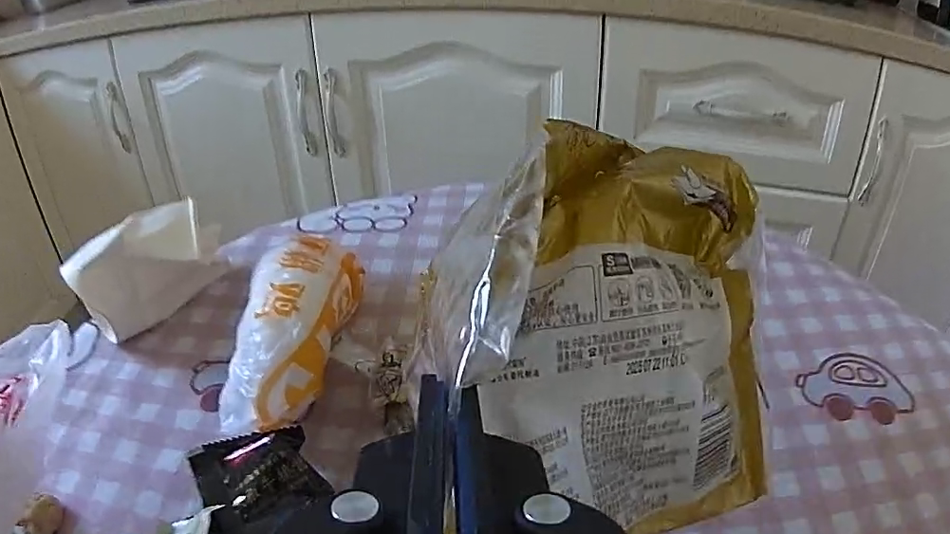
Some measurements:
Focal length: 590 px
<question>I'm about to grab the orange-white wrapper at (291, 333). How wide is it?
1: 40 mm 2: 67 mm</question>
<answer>1</answer>
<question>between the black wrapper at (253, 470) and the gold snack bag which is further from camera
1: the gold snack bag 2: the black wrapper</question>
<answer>2</answer>
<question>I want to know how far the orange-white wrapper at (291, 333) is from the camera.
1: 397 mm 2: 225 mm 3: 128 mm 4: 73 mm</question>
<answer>2</answer>
